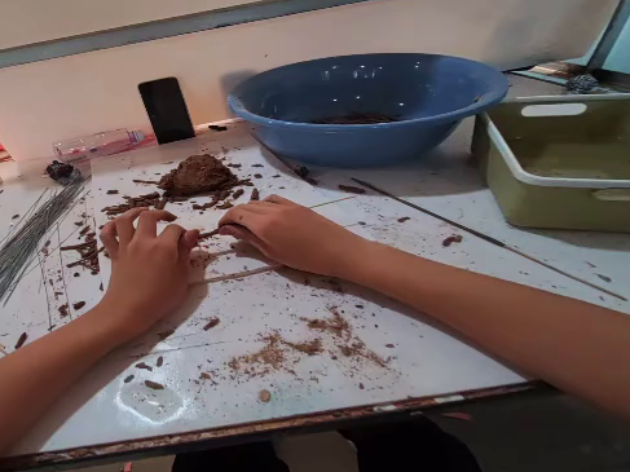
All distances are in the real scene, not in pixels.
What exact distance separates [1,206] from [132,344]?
18.71 inches

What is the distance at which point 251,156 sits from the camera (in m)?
0.687

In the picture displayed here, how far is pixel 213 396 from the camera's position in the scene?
0.348 m

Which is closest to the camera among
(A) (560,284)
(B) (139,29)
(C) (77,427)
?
(C) (77,427)

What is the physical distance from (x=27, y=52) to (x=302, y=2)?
46.3 cm

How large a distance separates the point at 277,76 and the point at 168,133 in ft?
0.811

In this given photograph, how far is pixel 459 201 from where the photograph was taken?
23.34 inches

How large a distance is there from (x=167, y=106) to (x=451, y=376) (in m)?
0.672

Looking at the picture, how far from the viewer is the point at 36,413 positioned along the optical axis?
299 mm

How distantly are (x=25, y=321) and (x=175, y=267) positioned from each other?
19.6 cm

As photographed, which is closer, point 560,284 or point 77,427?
point 77,427

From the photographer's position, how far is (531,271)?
0.492 m

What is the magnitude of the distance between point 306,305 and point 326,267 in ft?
0.180

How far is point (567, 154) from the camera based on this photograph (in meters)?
0.660

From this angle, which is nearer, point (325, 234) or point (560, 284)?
point (325, 234)

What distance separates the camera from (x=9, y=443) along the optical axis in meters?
0.285

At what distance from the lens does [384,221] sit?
55.1 centimetres

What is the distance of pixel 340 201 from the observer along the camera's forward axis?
58.1 cm

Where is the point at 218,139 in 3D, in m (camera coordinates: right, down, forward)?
(-0.180, -0.250, 0.756)

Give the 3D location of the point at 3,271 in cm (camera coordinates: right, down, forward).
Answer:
(-40.7, 7.2, 45.2)

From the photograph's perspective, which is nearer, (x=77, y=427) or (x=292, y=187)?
(x=77, y=427)

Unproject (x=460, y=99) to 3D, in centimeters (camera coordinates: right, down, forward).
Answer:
(21.7, -28.7, 70.3)

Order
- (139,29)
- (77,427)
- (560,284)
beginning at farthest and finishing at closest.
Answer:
(139,29)
(560,284)
(77,427)
